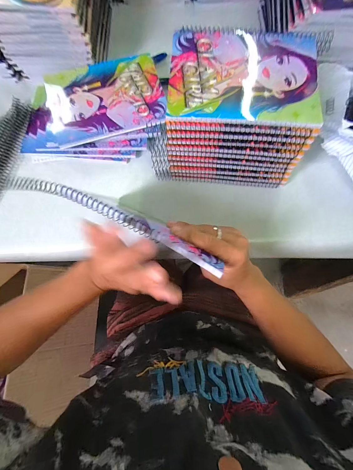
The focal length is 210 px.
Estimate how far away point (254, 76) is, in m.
0.279
